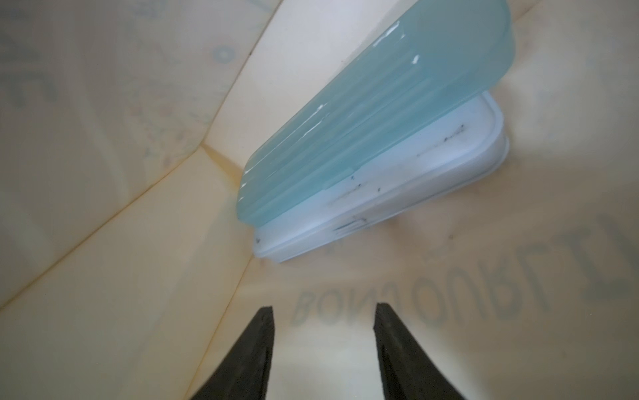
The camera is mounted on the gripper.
Q: What's the camera depth reading for the spot at 246,316, in millimeters? Number only.
A: 264
Q: Need to know if the spot at 233,362 is further from the camera than the spot at 265,346. Yes or no?
A: no
Q: Depth of the spot at 406,365 from the viewer, in millimeters? Number only.
A: 68
Q: dist the spot at 246,316 to the spot at 390,376, in millimeters? Number only.
A: 228
